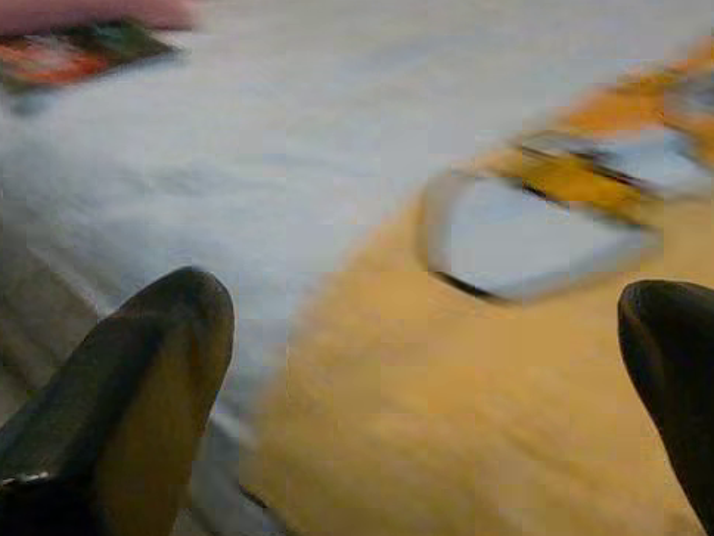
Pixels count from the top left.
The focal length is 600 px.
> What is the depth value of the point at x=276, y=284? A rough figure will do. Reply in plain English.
36 centimetres or so.
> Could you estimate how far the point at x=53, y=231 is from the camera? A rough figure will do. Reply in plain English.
Maybe 50 centimetres.
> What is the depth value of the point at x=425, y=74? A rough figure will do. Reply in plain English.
It's 62 centimetres away.
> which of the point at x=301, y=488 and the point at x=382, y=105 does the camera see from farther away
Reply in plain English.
The point at x=382, y=105 sits farther back.
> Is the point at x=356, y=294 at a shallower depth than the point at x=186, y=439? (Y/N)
N.
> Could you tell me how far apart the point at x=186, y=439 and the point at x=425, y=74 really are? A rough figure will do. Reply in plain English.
It's about 59 centimetres.
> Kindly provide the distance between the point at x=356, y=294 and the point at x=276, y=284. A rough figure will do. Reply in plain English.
That's roughly 5 centimetres.
